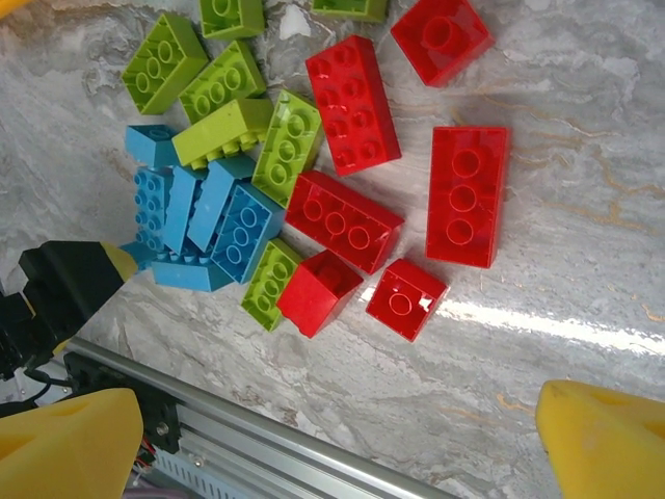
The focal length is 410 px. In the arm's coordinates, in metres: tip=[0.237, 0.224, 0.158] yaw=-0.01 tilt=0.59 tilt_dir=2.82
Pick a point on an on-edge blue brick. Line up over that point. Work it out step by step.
On-edge blue brick: at (188, 179)
Spot straight below the gripper: (473, 263)
Error right in the picture ≈ -0.181 m
Error up in the picture ≈ 0.034 m
Picture right, in the arm's axes = (cos(yaw), sin(yaw)) = (cos(-0.01), sin(-0.01)) = (1.000, -0.010)
Picture up, in the arm's axes = (-sin(yaw), cos(yaw)) = (0.010, 1.000)
Move = error right × picture right + error up × picture up = -0.181 × (1.000, -0.010) + 0.034 × (0.010, 1.000) = (-0.181, 0.036) m
Target = tip + move = (0.237, 0.224) + (-0.181, 0.036) = (0.056, 0.260) m
Distance to move = √((-0.181)² + 0.036²) = 0.185 m
Already lined up (within 0.02 m)? 0.185 ≥ 0.02, so no
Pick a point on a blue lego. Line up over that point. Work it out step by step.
Blue lego: at (255, 218)
Spot straight below the gripper: (473, 263)
Error right in the picture ≈ -0.141 m
Error up in the picture ≈ 0.009 m
Picture right, in the arm's axes = (cos(yaw), sin(yaw)) = (cos(-0.01), sin(-0.01)) = (1.000, -0.010)
Picture up, in the arm's axes = (-sin(yaw), cos(yaw)) = (0.010, 1.000)
Move = error right × picture right + error up × picture up = -0.141 × (1.000, -0.010) + 0.009 × (0.010, 1.000) = (-0.141, 0.010) m
Target = tip + move = (0.237, 0.224) + (-0.141, 0.010) = (0.096, 0.234) m
Distance to move = √((-0.141)² + 0.010²) = 0.141 m
Already lined up (within 0.02 m)? 0.141 ≥ 0.02, so no
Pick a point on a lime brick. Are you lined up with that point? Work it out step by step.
Lime brick: at (169, 59)
Spot straight below the gripper: (473, 263)
Error right in the picture ≈ -0.193 m
Error up in the picture ≈ 0.109 m
Picture right, in the arm's axes = (cos(yaw), sin(yaw)) = (cos(-0.01), sin(-0.01)) = (1.000, -0.010)
Picture up, in the arm's axes = (-sin(yaw), cos(yaw)) = (0.010, 1.000)
Move = error right × picture right + error up × picture up = -0.193 × (1.000, -0.010) + 0.109 × (0.010, 1.000) = (-0.192, 0.111) m
Target = tip + move = (0.237, 0.224) + (-0.192, 0.111) = (0.045, 0.335) m
Distance to move = √((-0.192)² + 0.111²) = 0.222 m
Lined up (within 0.02 m)? 0.222 ≥ 0.02, so no
